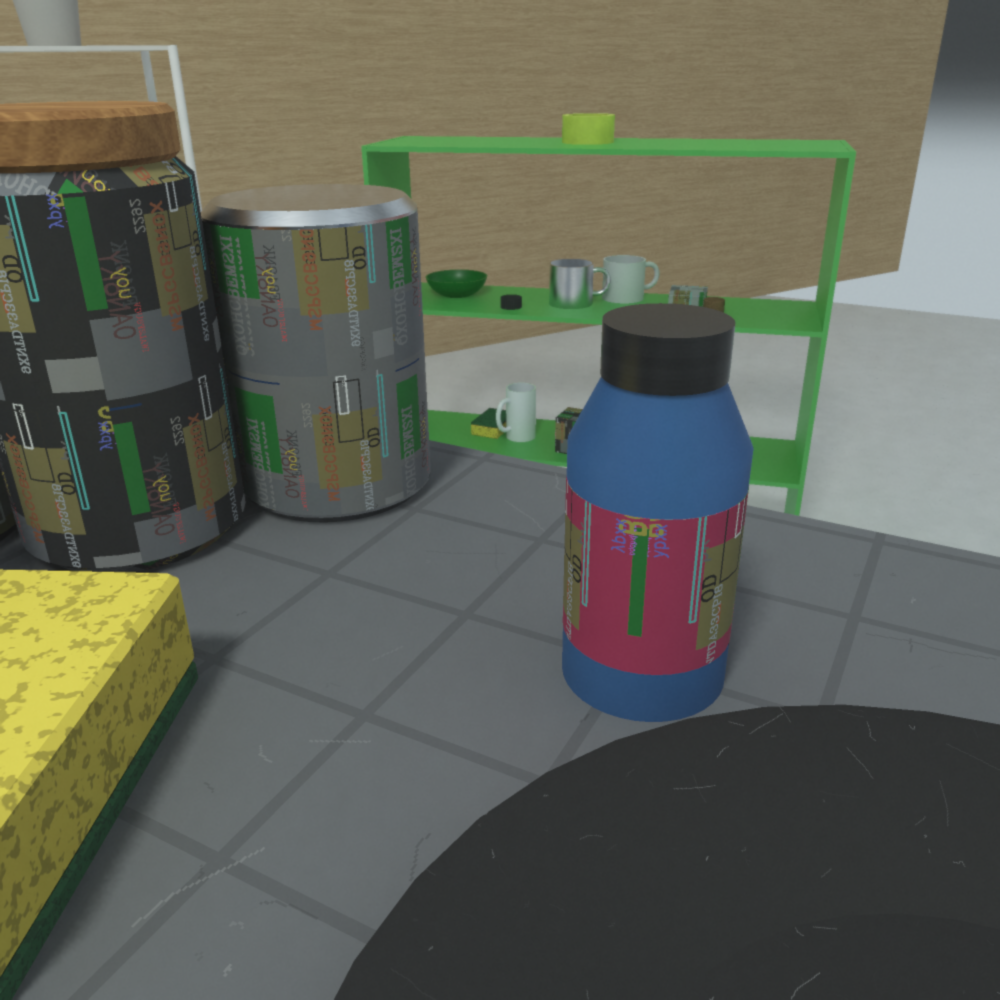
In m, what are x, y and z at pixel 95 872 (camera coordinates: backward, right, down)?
(-0.188, -0.085, 0.078)

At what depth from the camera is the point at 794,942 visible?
16.6 cm

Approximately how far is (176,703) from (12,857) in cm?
7.1

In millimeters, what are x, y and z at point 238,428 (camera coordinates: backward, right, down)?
(-323, -95, -26)

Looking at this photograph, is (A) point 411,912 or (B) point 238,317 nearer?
(A) point 411,912

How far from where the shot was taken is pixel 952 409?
297.7 centimetres

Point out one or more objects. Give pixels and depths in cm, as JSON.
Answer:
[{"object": "can", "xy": [322, 346], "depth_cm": 29.4}, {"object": "jar", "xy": [109, 341], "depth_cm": 26.0}]

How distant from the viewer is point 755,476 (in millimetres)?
1784

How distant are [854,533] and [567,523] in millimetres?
143

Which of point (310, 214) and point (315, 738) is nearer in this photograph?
point (315, 738)

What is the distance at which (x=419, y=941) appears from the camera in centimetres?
15.4

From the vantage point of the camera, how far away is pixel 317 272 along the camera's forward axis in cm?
28.4

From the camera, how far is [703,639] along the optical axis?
0.22 metres

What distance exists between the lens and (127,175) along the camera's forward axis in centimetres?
25.0

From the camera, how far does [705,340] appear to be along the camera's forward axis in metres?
0.19

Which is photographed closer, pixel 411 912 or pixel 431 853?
pixel 411 912

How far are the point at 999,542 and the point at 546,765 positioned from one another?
2.30 m
